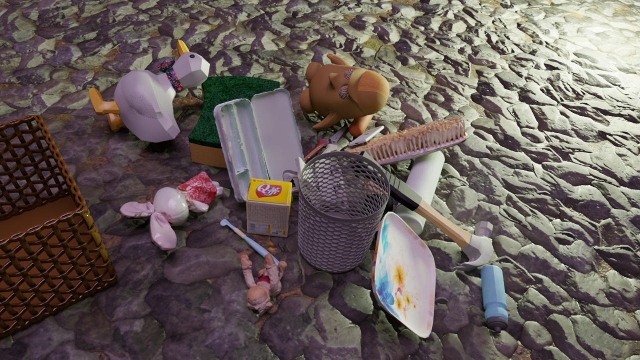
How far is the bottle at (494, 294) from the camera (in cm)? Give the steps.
Edges: (490, 264), (498, 332)
Actual span across the view ≈ 12.6 cm
Span in pixels = sqrt((498 - 490)^2 + (332 - 264)^2) = 68 px
Focal length ≈ 460 px
Depth = focal length * actual span / span in pixels = 460 * 12.6 / 68 = 85.2 cm
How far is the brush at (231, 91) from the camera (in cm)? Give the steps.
Edges: (253, 77), (194, 162)
Actual span across the view ≈ 24.6 cm
Span in pixels = sqrt((253 - 194)^2 + (162 - 77)^2) = 103 px
Depth = focal length * actual span / span in pixels = 460 * 24.6 / 103 = 109.9 cm
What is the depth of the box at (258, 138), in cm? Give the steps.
Edges: (220, 103), (245, 200)
Actual span across the view ≈ 21.1 cm
Span in pixels = sqrt((245 - 220)^2 + (200 - 103)^2) = 100 px
Depth = focal length * actual span / span in pixels = 460 * 21.1 / 100 = 97.1 cm
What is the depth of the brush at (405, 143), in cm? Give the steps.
Edges: (345, 150), (462, 118)
Actual span across the view ≈ 27.3 cm
Span in pixels = sqrt((462 - 345)^2 + (150 - 118)^2) = 121 px
Depth = focal length * actual span / span in pixels = 460 * 27.3 / 121 = 103.8 cm
